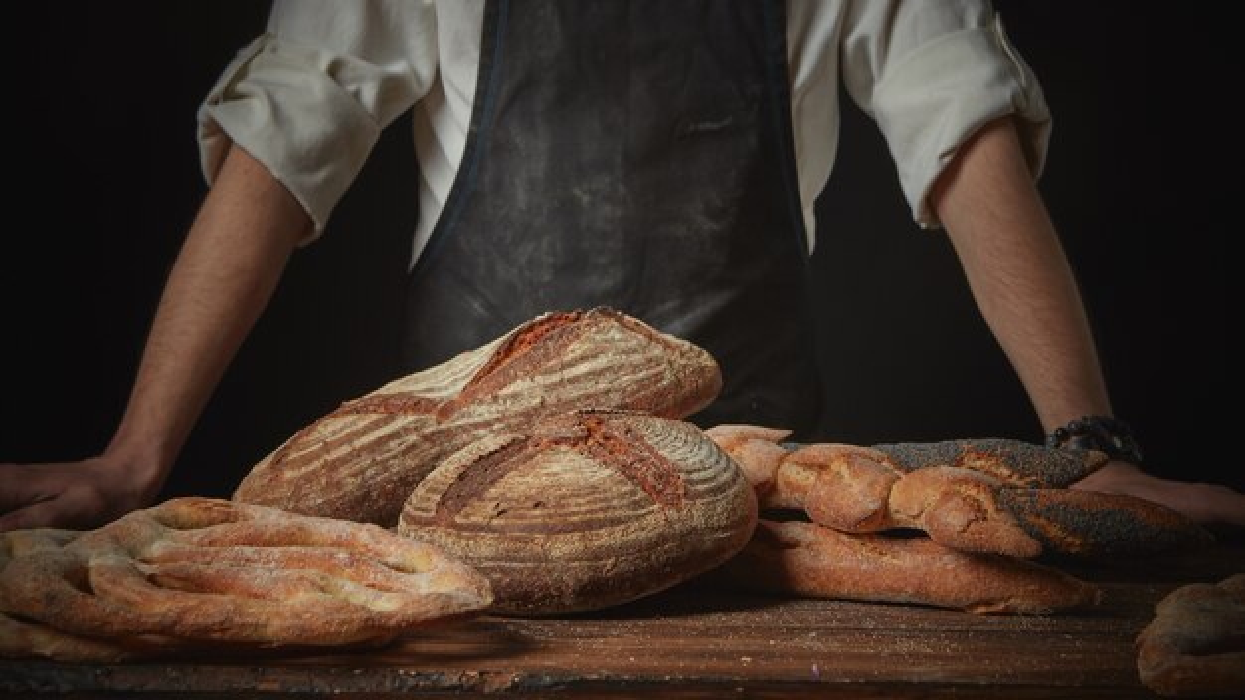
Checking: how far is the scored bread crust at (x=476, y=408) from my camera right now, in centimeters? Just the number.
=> 132.3
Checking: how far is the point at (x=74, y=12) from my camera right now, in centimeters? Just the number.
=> 185.9
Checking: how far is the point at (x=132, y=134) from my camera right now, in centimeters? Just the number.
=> 197.7
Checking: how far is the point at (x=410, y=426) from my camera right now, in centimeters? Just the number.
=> 131.7
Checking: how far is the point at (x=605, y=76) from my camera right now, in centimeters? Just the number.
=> 178.2
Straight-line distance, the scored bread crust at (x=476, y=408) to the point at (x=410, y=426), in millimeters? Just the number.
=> 42
